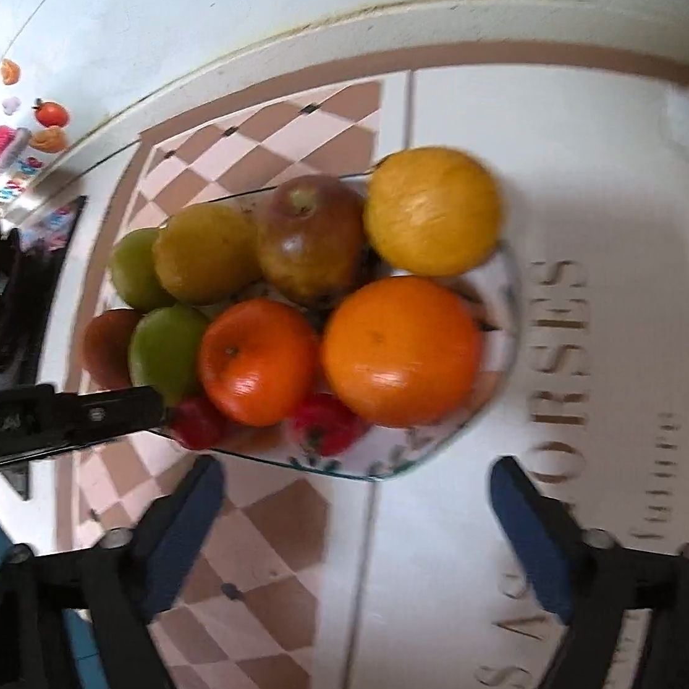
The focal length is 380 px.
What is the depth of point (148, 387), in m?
0.159
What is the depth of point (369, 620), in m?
0.175
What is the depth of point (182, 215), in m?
0.191
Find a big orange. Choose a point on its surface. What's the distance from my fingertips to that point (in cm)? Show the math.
Where the fingertips would meet: at (358, 462), depth ≈ 12.9 cm
Big orange: at (401, 347), depth ≈ 14.0 cm
Forward = object depth - fingertip depth = 14.0 - 12.9 = 1.1 cm
Right of the fingertips ≈ 1.6 cm
Down from the fingertips ≈ -4.0 cm
Distance = sqrt(forward^2 + right^2 + down^2) = sqrt(1.1^2 + 1.6^2 + (-4.0)^2) = 4.4 cm
